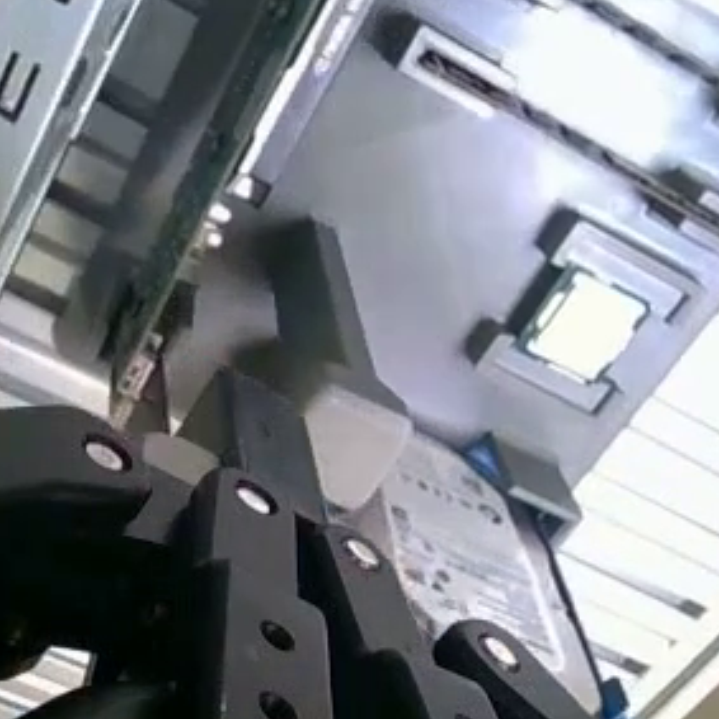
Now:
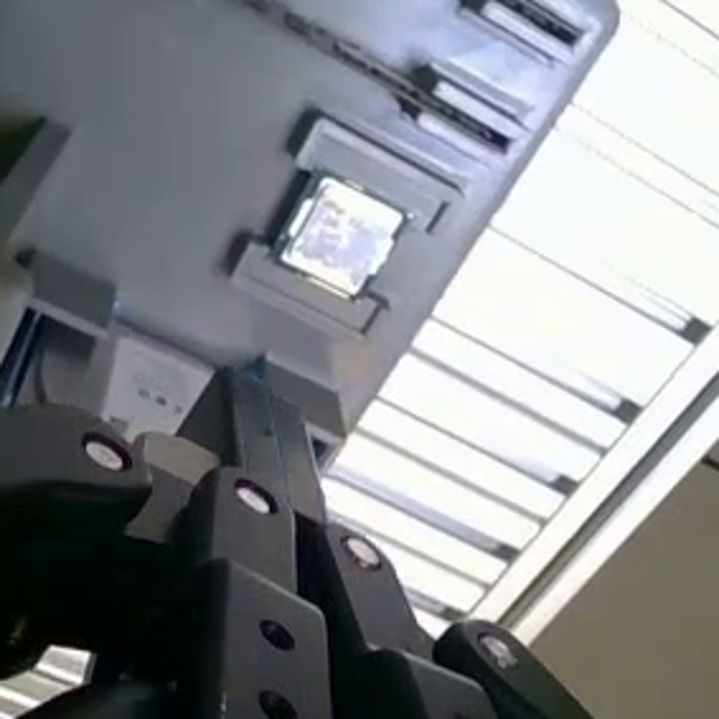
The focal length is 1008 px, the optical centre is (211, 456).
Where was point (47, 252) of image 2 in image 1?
hidden
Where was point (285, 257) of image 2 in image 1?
[531, 346]
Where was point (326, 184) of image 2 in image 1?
[578, 279]
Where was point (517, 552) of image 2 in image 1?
[704, 609]
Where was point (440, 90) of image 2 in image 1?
[705, 199]
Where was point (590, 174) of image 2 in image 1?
out of view
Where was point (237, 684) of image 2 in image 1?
on the gripper
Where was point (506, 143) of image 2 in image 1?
out of view
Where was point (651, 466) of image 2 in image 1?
out of view
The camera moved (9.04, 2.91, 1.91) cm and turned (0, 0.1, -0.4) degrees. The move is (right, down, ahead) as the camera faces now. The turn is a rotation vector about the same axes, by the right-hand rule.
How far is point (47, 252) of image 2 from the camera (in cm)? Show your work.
In image 1: hidden, so can't triangulate
Depth ≈ 35.5 cm
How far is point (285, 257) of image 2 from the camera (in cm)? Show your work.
In image 1: (531, 346)
Lens distortion: small
Without the rotation = (531, 346) rotated by (0, -0.1, 0.4) degrees = (530, 348)
Shift in x = 530 - 285 = 245 px
Pixels from centre = 530 - 211 = 319 px
Depth = (focal length × move right - pixels from centre × move ahead) / shift = (1008 × 9.04 - 319 × 1.91) / 245 = (9112.32 - 609.29) / 245 = 8503.03 / 245 = 34.7 cm
